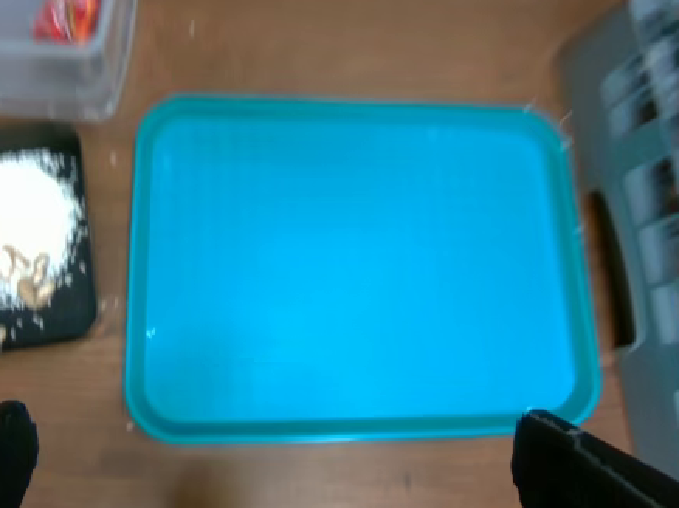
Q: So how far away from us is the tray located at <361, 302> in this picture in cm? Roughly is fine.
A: 45 cm
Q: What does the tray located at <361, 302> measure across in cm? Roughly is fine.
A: 41 cm
